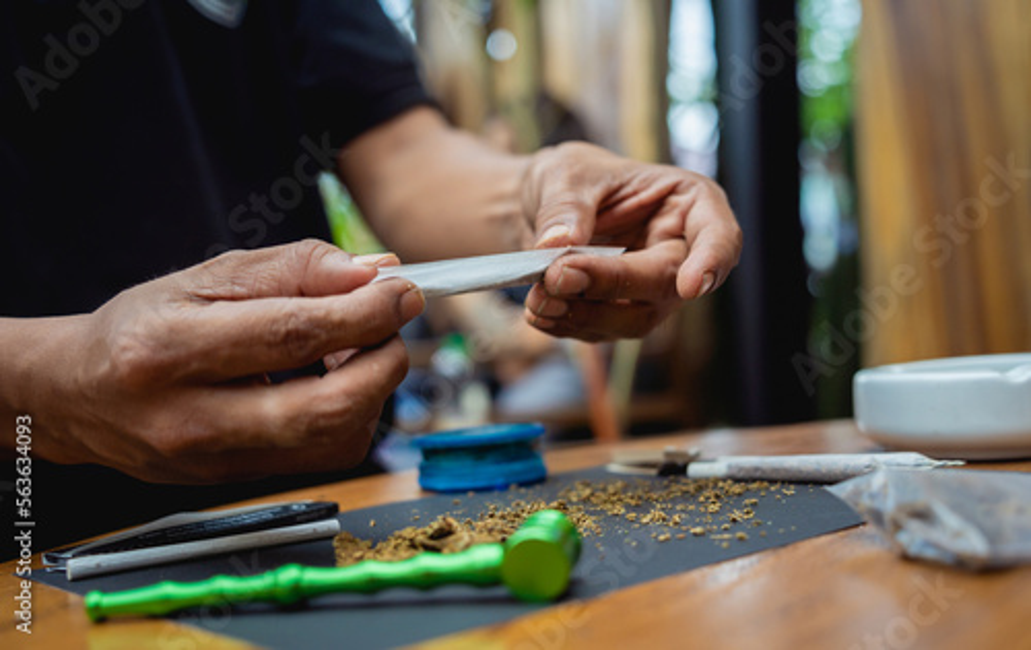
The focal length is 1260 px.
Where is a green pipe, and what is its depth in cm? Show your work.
Position in the image: (291, 585)
Endpoints: (89, 605), (576, 551)
Apparent size = √((576 − 89)² + (605 − 551)²) = 490 px
Physical size ≈ 13.8 cm
Depth = focal length × physical size / apparent size = 1260 × 13.8 / 490 = 35.5 cm
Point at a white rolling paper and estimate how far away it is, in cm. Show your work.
Position in the image: (487, 269)
Endpoints: (374, 281), (623, 250)
Apparent size = √((623 − 374)² + (281 − 250)²) = 251 px
Physical size ≈ 9.0 cm
Depth = focal length × physical size / apparent size = 1260 × 9.0 / 251 = 45.2 cm
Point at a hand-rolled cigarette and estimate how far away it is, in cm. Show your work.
Position in the image: (809, 467)
Endpoints: (687, 471), (961, 461)
Apparent size = √((961 − 687)² + (471 − 461)²) = 274 px
Physical size ≈ 10.4 cm
Depth = focal length × physical size / apparent size = 1260 × 10.4 / 274 = 47.8 cm
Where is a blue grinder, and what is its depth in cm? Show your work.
Position in the image: (481, 457)
Endpoints: (419, 465), (539, 452)
Apparent size = √((539 − 419)² + (465 − 452)²) = 121 px
Physical size ≈ 5.2 cm
Depth = focal length × physical size / apparent size = 1260 × 5.2 / 121 = 54.1 cm
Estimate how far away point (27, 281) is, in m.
0.595
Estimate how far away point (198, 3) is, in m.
0.693
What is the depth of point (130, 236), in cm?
63.7
